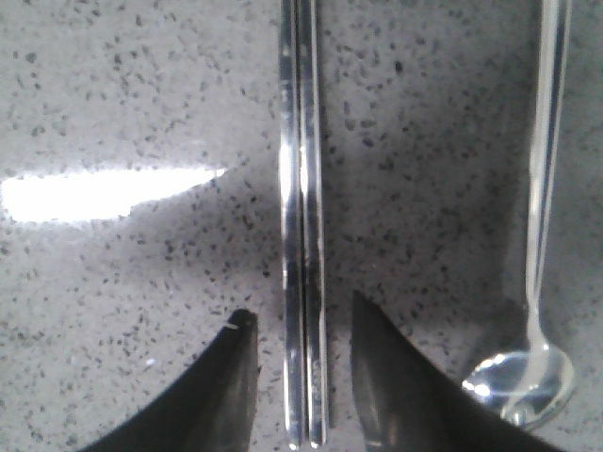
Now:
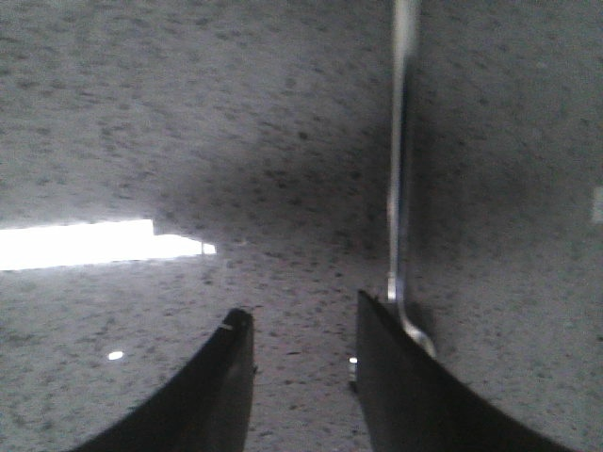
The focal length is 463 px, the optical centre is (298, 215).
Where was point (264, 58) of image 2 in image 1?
out of view
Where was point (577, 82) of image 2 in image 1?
out of view
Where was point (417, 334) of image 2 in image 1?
[548, 350]
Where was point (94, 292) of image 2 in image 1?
[113, 282]
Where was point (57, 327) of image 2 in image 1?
[66, 325]
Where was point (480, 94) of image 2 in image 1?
out of view
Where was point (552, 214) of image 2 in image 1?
out of view
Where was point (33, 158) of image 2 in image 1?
[23, 98]
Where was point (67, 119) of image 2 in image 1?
[67, 40]
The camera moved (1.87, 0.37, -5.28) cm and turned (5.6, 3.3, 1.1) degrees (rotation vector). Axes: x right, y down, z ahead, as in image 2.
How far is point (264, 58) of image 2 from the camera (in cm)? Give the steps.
In image 1: out of view, so can't triangulate
Depth ~ 17.5 cm
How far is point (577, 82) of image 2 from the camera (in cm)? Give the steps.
In image 1: out of view, so can't triangulate
Depth ~ 18.7 cm
